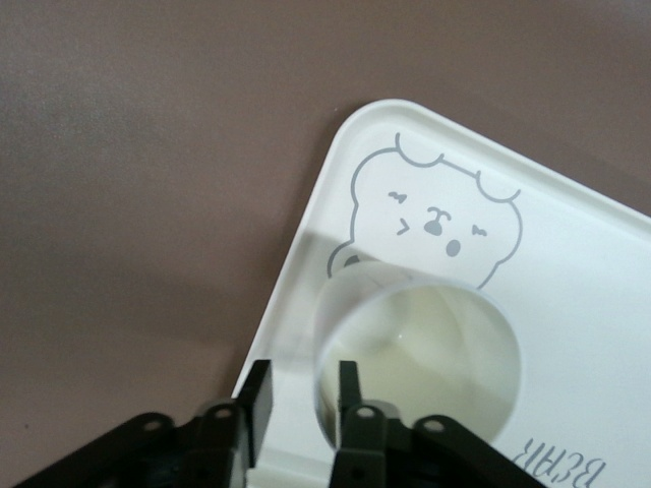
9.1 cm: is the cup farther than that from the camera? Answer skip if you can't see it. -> yep
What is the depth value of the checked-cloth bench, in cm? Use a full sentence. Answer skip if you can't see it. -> skip
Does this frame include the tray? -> yep
